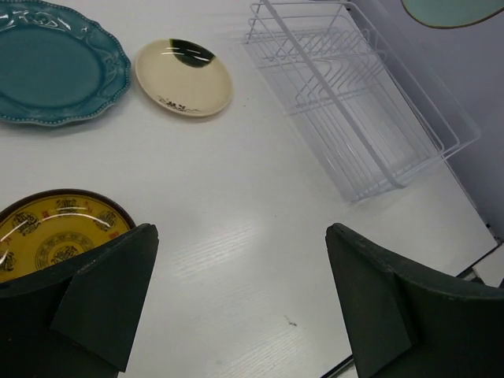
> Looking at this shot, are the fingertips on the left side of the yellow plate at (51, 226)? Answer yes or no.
No.
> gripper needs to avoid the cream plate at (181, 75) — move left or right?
Right.
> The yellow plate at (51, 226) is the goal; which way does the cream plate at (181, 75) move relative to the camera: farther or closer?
Closer.
